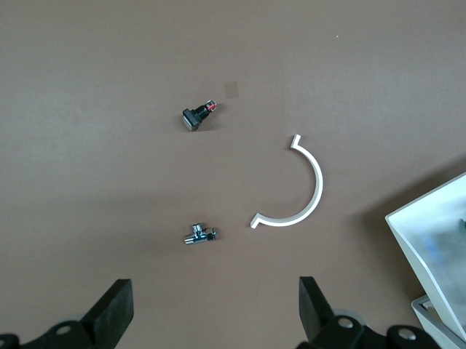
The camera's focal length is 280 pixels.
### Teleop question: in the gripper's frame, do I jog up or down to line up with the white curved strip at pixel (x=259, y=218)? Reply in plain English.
Shift down.

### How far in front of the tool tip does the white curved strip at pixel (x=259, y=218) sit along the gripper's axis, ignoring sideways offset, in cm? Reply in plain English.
That'd be 36.7 centimeters.

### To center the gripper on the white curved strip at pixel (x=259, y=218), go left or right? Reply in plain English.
The white curved strip at pixel (x=259, y=218)? right.

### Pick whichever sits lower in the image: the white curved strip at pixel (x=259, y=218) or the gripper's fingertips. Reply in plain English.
In the image, the gripper's fingertips appear lower than the white curved strip at pixel (x=259, y=218).

